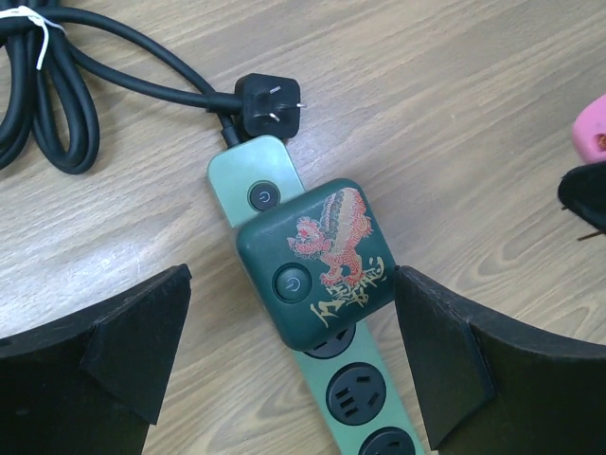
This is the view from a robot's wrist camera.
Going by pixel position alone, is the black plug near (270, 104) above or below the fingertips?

above

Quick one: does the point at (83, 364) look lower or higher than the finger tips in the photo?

lower

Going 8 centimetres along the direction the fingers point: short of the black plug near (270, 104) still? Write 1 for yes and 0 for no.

1

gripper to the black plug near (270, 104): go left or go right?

left

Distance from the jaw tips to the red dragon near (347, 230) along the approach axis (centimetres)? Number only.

1.1

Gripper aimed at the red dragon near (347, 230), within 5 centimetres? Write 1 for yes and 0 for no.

1

